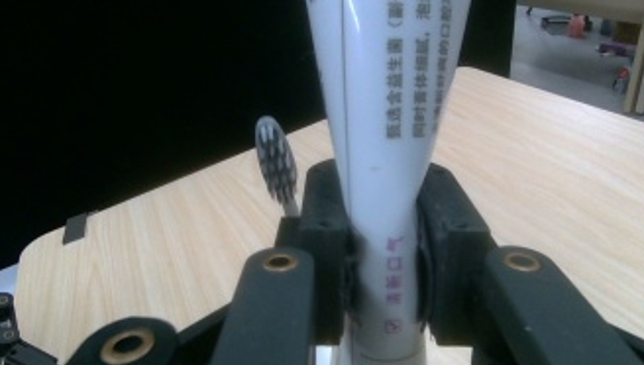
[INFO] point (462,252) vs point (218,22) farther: point (218,22)
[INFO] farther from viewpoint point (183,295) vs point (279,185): point (183,295)
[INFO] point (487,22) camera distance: 123.5 cm
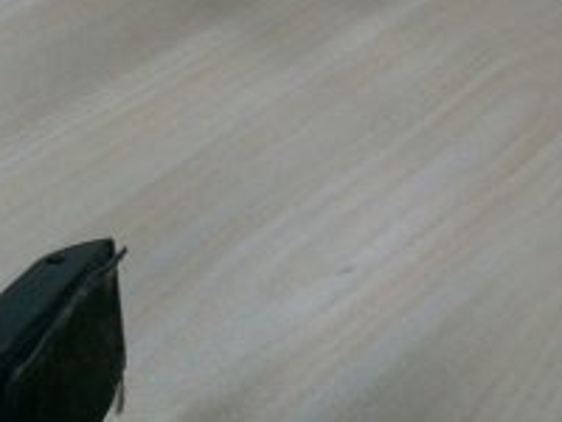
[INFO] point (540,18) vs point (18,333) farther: point (540,18)
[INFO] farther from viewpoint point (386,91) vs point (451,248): point (386,91)
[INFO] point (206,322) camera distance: 13.5 cm
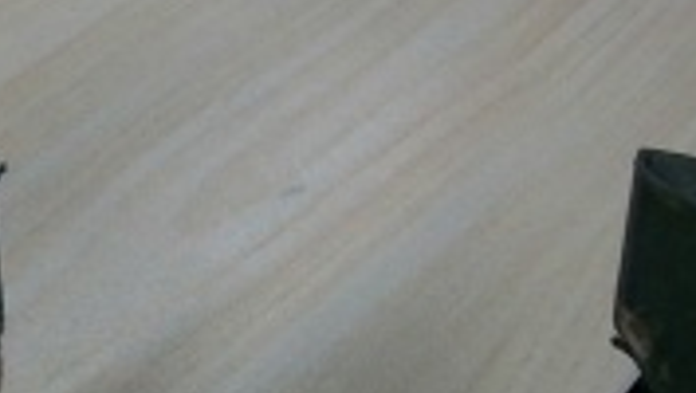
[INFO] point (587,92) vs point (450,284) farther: point (587,92)
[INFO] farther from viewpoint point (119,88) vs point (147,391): point (119,88)
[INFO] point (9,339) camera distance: 12.4 cm
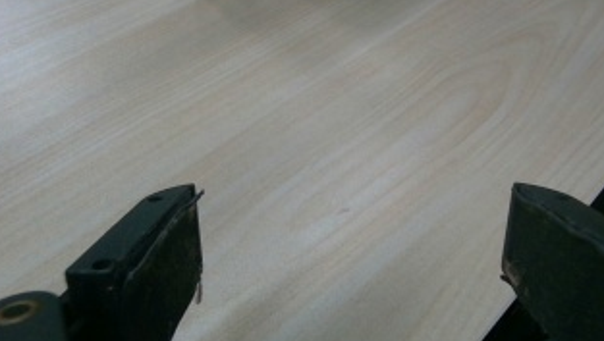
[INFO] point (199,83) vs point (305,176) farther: point (199,83)
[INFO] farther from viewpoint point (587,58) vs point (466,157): point (587,58)
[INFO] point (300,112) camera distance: 16.9 cm
